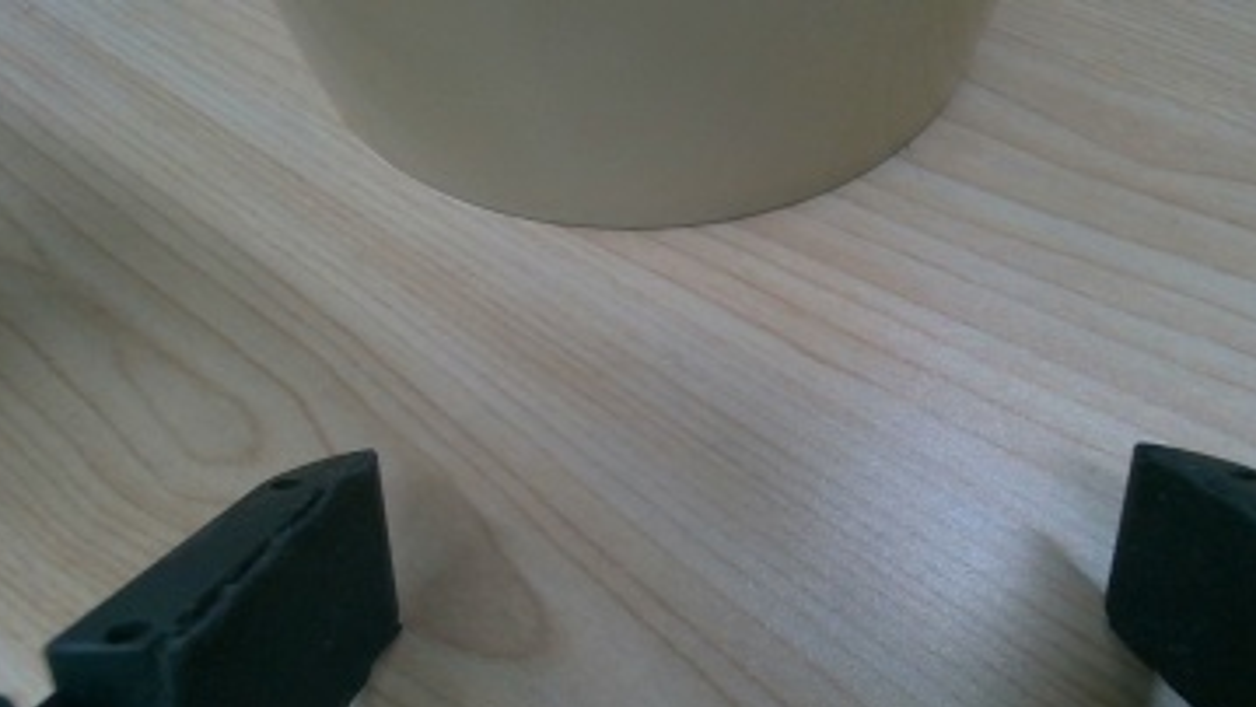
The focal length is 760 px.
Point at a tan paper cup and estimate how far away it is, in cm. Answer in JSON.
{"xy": [586, 113], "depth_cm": 10.4}
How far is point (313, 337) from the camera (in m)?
0.116
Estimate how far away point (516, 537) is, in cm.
10.1
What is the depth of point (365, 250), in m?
0.124
